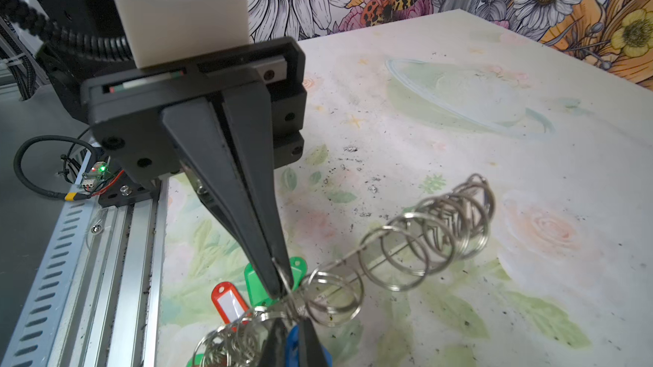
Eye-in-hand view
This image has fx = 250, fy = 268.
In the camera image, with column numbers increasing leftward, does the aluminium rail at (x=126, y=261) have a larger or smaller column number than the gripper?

larger

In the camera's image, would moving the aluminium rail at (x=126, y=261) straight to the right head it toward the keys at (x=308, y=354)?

yes

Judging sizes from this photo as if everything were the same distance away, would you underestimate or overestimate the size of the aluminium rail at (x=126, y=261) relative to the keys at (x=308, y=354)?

underestimate

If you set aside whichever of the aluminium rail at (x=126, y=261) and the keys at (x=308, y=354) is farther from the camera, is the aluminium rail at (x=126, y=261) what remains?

no

